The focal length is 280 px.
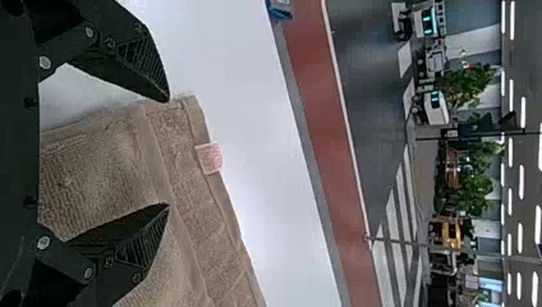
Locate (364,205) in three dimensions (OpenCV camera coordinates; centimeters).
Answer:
(113.0, 63.8, 332.8)

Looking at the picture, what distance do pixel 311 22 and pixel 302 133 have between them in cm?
100.0

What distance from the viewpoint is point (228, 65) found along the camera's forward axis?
279 mm

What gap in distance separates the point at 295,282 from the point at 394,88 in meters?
5.420

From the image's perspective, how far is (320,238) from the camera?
43.8 centimetres

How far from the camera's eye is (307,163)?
2153 millimetres

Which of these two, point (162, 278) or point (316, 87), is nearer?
point (162, 278)

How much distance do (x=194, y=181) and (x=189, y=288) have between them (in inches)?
3.48

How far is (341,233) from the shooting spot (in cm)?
267.8

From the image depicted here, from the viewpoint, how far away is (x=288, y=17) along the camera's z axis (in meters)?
1.859

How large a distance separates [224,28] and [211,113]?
90mm

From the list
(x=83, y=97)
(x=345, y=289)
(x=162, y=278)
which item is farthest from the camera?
(x=345, y=289)

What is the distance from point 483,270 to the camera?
9.441 meters

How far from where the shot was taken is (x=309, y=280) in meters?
0.405

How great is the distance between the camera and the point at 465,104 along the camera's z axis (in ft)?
24.639

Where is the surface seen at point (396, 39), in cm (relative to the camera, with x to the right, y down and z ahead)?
(256.2, -231.0, 560.1)

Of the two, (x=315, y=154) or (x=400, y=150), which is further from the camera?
(x=400, y=150)

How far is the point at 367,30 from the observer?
3822 millimetres

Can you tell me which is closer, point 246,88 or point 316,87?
point 246,88

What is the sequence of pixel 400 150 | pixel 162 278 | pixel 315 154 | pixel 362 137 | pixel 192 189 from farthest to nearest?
1. pixel 400 150
2. pixel 362 137
3. pixel 315 154
4. pixel 192 189
5. pixel 162 278

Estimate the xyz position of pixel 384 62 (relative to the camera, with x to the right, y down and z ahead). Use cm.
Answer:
(187.2, -149.7, 456.6)

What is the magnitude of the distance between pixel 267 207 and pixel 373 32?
14.786ft

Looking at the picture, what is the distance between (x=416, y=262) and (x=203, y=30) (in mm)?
7167
